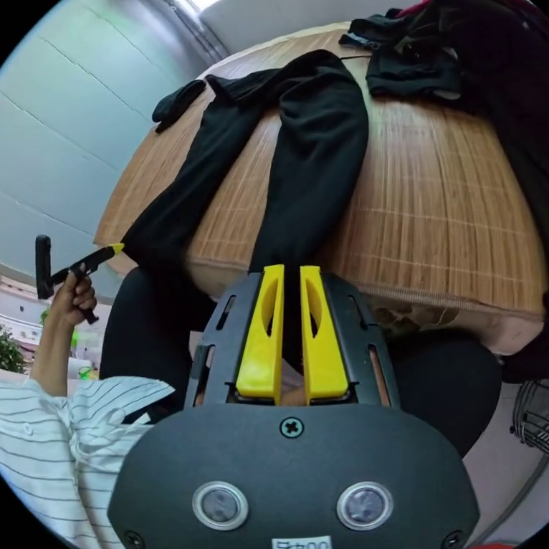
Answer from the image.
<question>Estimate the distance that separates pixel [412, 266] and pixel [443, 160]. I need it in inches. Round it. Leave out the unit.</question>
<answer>8</answer>
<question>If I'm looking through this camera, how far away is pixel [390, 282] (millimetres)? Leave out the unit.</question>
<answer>221</answer>
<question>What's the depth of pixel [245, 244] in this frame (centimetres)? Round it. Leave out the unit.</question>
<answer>34</answer>
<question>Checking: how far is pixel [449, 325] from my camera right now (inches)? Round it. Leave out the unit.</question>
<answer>8</answer>
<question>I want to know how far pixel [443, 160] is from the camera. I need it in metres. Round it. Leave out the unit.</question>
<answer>0.22</answer>
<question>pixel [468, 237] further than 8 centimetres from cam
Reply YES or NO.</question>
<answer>YES</answer>
